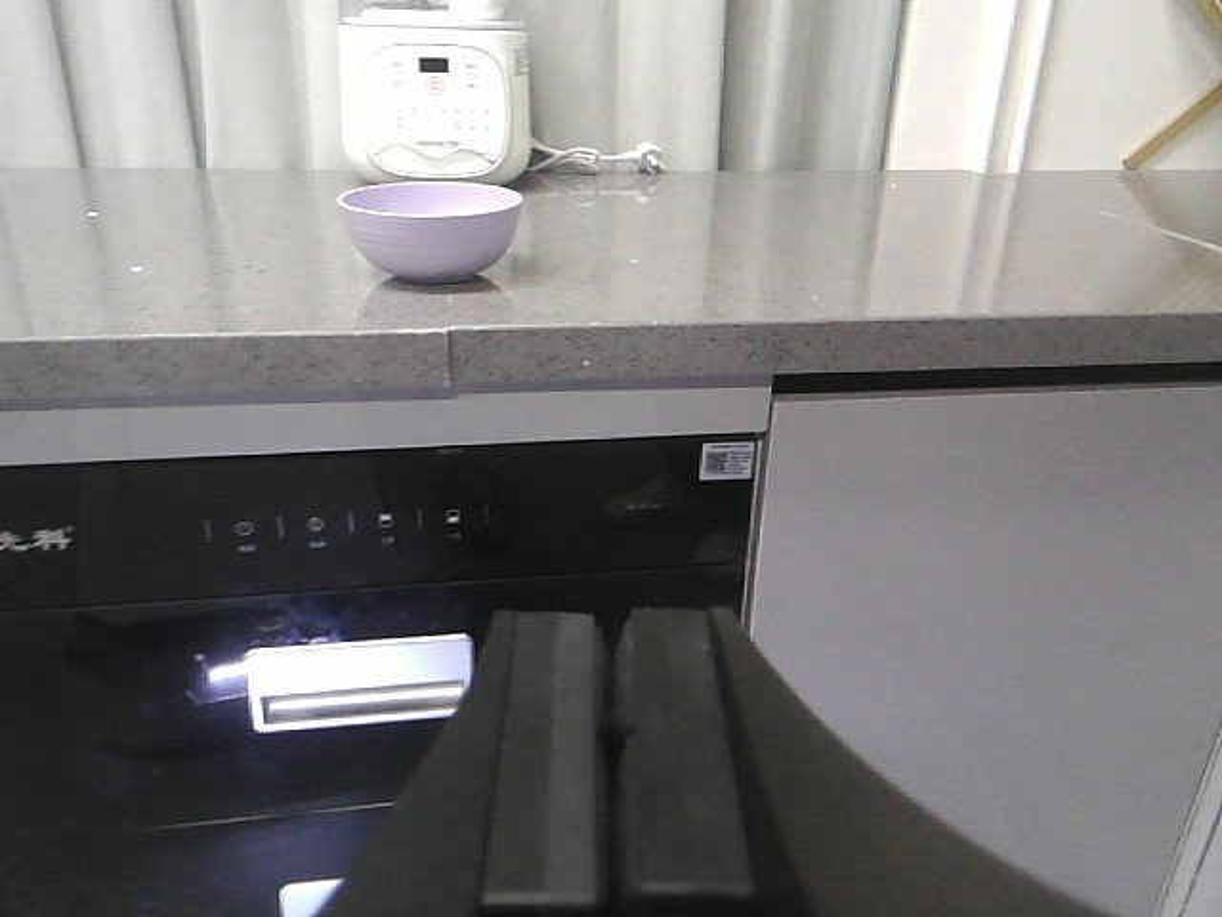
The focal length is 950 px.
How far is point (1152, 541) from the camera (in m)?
0.78
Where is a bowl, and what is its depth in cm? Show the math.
Pixel: (426, 230)
Edge pixels: (350, 232), (514, 232)
Size in pixels = 514 − 350 = 164 px
True size ≈ 11.6 cm
Depth = focal length × true size ÷ size in pixels = 950 × 11.6 ÷ 164 = 67.2 cm
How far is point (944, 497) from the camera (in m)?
0.73
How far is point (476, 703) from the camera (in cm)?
9.6
